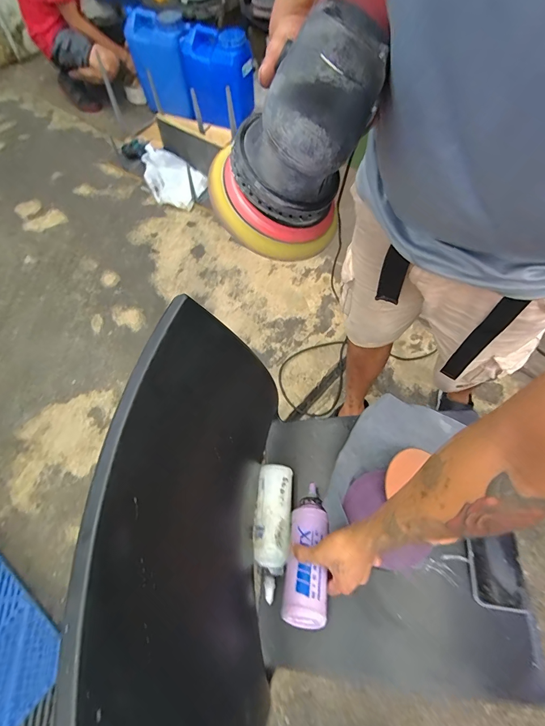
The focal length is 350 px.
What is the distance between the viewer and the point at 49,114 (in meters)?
1.908

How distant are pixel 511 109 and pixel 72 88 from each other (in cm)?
234.1

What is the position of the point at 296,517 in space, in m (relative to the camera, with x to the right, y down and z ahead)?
(0.038, 0.245, 0.551)

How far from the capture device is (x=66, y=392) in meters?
1.187

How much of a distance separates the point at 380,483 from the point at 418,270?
34.5 cm

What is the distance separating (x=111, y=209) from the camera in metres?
1.582

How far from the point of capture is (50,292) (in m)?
1.399

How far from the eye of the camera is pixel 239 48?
4.866 feet

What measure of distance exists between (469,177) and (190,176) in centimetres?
149.6

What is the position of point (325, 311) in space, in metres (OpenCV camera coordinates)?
(0.202, -0.198, 1.324)

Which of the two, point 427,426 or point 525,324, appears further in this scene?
point 427,426

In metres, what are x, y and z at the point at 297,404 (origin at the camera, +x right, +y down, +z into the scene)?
(0.084, 0.137, 1.158)

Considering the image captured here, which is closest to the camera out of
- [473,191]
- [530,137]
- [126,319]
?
[530,137]

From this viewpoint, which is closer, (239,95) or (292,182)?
(292,182)

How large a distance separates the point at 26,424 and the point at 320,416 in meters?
0.967

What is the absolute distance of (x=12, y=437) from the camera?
1.118 metres

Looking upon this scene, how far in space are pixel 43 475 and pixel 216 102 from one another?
5.251 ft

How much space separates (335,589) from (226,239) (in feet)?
4.432

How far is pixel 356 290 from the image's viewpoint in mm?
659

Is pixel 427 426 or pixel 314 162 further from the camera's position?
pixel 427 426

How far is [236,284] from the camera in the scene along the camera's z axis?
4.476ft

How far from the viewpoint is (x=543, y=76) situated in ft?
0.534

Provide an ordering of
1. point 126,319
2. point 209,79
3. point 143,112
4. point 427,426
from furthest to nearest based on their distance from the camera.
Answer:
point 143,112 → point 209,79 → point 126,319 → point 427,426
